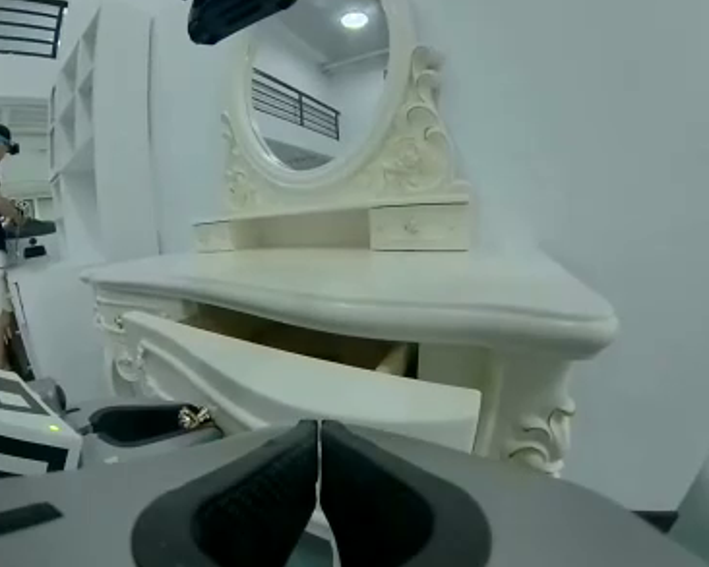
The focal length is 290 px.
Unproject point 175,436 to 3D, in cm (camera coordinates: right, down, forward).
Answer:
(-12.9, 11.4, 17.9)

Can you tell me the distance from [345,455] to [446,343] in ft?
0.425

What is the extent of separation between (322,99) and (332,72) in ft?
0.234

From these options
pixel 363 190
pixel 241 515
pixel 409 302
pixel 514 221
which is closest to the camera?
pixel 241 515

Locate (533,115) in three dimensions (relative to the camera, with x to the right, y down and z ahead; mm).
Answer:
(338, -307, 467)

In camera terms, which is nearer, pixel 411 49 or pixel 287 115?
pixel 411 49

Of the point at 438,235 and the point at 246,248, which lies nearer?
the point at 438,235

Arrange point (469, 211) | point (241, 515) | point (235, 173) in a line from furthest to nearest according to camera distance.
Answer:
point (235, 173) → point (469, 211) → point (241, 515)

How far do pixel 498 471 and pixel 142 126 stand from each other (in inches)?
55.72

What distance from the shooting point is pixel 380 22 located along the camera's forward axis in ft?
1.783

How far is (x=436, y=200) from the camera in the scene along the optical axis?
454mm

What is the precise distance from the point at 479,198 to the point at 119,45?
144.1cm

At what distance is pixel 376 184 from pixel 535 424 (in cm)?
52.5

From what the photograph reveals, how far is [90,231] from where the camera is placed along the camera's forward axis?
3.981 feet

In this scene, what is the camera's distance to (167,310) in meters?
0.385

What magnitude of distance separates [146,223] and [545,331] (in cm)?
130.1

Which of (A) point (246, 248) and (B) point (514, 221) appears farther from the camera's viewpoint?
(A) point (246, 248)

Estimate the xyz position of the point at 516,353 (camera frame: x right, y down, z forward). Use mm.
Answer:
(104, 44, 178)

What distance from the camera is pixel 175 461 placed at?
6.7 cm

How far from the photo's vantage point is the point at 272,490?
0.238ft

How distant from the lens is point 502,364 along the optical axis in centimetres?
20.1

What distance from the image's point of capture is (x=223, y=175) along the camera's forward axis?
0.812m

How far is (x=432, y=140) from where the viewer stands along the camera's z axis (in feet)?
1.766
